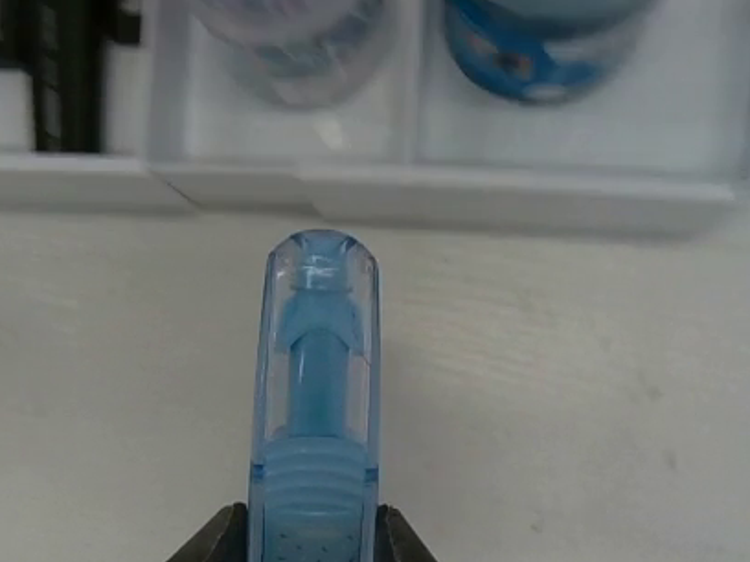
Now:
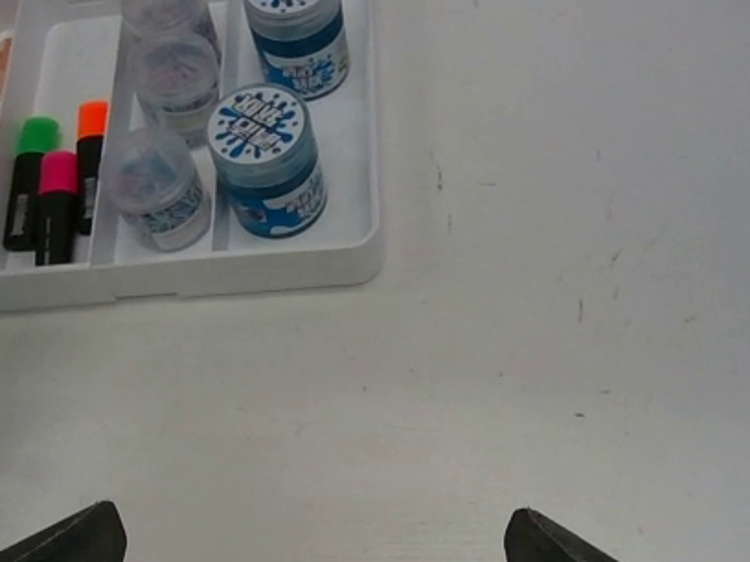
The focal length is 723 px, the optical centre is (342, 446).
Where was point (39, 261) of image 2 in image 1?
[40, 115]
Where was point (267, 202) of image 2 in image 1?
[552, 47]
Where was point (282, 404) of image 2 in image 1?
[510, 473]
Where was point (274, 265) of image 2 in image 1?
[544, 202]
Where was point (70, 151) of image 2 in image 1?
out of view
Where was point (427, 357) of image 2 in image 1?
out of view
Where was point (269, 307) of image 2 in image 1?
[498, 261]
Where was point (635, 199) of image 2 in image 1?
out of view
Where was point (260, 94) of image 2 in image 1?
out of view
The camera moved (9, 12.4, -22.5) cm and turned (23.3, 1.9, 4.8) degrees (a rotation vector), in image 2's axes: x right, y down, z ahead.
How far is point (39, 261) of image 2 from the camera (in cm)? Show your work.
Same point in image 1: (40, 115)
Lens distortion: small
Corrected for the turn = (40, 115) rotated by (-23.3, -1.9, -4.8) degrees = (26, 452)
Shift in y = 452 - 261 = 191 px
Pixels from centre = 452 - 446 = 6 px
Depth = (focal length * move down - pixels from centre * move ahead) / shift = (723 * 12.4 - 6 * (-22.5)) / 191 = (8965.2 - (-135)) / 191 = 9100.2 / 191 = 47.6 cm
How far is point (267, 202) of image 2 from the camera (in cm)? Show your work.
Same point in image 1: (552, 47)
Lens distortion: small
Corrected for the turn = (552, 47) rotated by (-23.3, -1.9, -4.8) degrees = (484, 364)
Shift in x = 484 - 267 = 217 px
Pixels from centre = 484 - 342 = 142 px
Depth = (focal length * move right - pixels from centre * move ahead) / shift = (723 * 9 - 142 * (-22.5)) / 217 = (6507 - (-3195)) / 217 = 9702 / 217 = 44.7 cm
